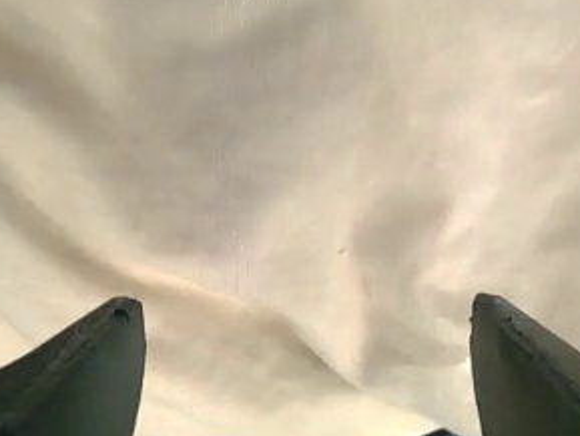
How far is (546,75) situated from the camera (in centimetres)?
21.9

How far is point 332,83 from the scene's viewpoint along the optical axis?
0.647 feet

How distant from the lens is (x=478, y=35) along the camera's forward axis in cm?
20.7

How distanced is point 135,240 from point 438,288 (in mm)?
89

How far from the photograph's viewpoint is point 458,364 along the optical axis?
242 millimetres

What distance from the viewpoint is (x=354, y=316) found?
0.228 metres

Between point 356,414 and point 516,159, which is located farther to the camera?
point 356,414

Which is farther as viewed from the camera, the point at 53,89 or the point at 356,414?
the point at 356,414

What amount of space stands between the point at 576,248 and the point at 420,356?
0.060 metres

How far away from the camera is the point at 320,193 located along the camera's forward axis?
0.208 meters

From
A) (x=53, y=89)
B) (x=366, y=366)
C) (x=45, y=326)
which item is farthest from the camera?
(x=366, y=366)

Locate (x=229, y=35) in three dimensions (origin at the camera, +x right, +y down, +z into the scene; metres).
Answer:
(-0.014, -0.044, 0.188)

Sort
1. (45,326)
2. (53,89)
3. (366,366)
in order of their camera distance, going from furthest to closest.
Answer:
1. (366,366)
2. (45,326)
3. (53,89)

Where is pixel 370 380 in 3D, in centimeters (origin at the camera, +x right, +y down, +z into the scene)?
(2.5, 5.1, 24.6)

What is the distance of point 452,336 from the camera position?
237 millimetres

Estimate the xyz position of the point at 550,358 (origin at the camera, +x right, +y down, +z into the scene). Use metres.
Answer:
(0.037, 0.020, 0.111)

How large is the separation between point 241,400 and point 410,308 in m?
0.060

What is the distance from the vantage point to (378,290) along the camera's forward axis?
225 mm

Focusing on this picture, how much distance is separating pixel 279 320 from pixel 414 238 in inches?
1.81

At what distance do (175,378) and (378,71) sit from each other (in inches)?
4.13

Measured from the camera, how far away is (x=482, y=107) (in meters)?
0.214

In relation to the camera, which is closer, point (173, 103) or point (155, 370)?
point (173, 103)
